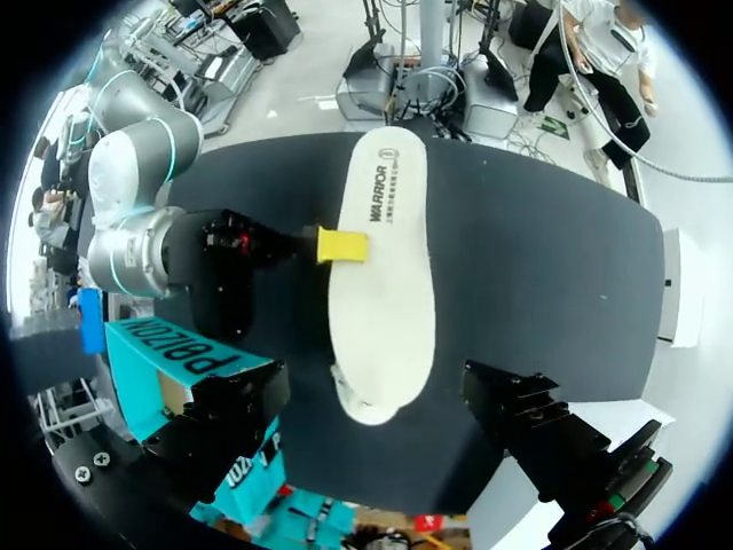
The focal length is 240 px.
**Teleop here, how wide is the whole insole at (x=384, y=264) so I can set the jaws? I need it in cm. A rough figure will do. Say it as you would aloud.**
eight centimetres

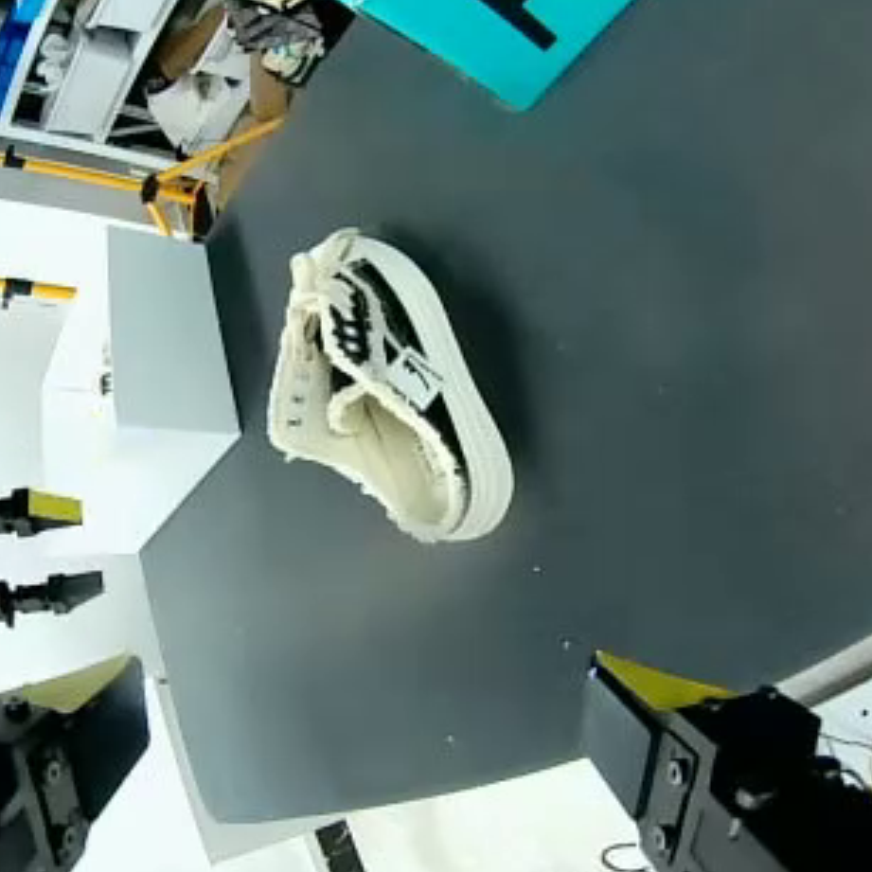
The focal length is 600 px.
**Teleop here, how wide is the shoe at (x=382, y=390) so I can set the jaws? I need it in cm. A rough figure will do. Say it as you would aloud.**
fourteen centimetres

